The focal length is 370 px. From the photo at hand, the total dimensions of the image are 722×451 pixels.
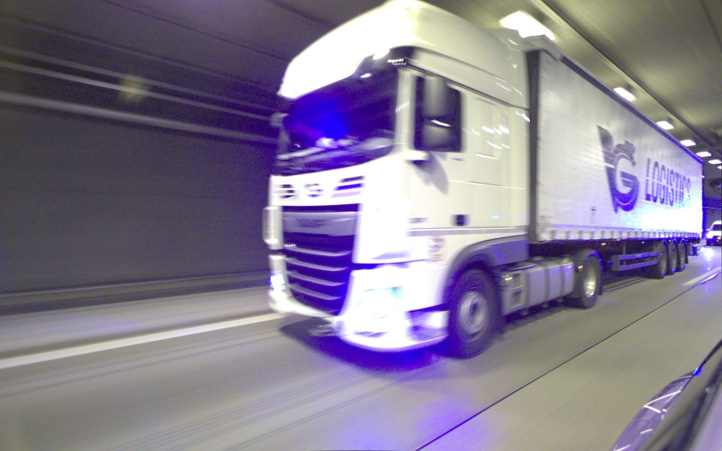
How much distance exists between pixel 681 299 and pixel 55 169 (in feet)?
40.5

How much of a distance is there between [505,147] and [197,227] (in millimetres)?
7072

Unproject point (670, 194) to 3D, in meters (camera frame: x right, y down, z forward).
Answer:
(8.58, -0.70, 10.20)

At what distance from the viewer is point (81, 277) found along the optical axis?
290 inches

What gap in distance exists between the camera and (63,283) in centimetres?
718

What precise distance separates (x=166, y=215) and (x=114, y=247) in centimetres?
119

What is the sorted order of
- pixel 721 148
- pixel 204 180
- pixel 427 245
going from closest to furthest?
pixel 427 245
pixel 204 180
pixel 721 148

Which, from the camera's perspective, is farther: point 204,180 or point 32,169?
point 204,180

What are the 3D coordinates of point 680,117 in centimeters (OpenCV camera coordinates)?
(1096, -336, 1261)

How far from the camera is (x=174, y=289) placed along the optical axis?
757cm

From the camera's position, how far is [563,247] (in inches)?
272

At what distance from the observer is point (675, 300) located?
708 centimetres

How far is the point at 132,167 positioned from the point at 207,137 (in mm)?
1797

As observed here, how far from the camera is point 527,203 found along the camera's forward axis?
195 inches

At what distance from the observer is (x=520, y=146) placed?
492 cm

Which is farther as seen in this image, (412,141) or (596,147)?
(596,147)

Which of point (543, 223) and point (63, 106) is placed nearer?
point (543, 223)

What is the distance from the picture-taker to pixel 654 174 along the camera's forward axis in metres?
9.19

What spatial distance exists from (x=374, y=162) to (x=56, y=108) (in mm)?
6629

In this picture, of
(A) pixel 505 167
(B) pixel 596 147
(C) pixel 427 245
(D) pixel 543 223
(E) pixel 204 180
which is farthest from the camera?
(E) pixel 204 180

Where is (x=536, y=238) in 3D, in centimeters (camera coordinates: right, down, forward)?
(255, 23, 528)

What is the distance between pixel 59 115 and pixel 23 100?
62 centimetres

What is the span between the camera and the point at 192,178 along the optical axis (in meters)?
8.80
